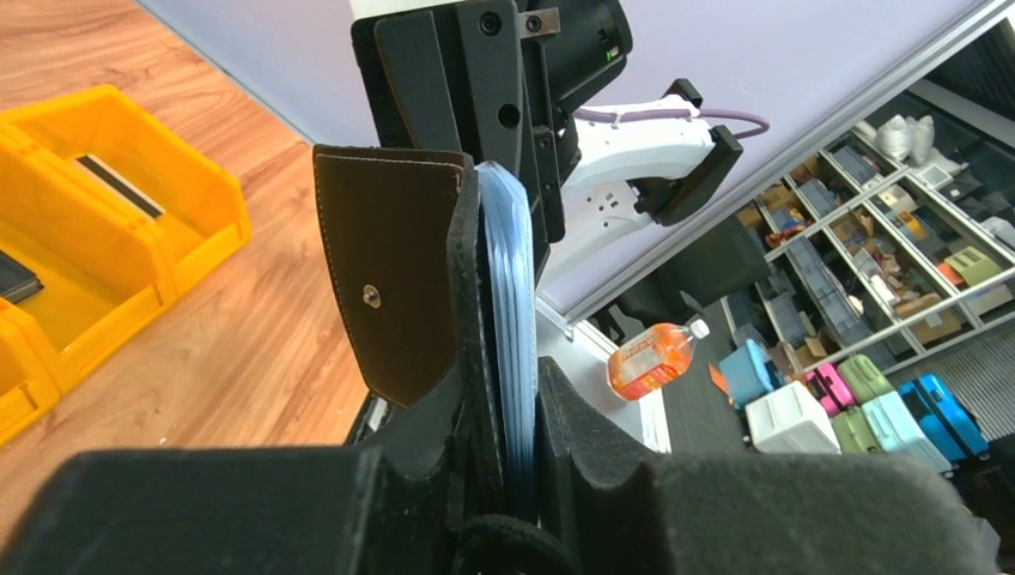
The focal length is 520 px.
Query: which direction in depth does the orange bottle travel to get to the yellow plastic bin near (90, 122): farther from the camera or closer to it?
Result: Closer.
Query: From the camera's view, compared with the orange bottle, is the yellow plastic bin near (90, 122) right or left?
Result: Left.
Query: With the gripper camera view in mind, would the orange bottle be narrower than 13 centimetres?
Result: Yes.
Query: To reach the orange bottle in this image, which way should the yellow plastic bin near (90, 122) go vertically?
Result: Down.
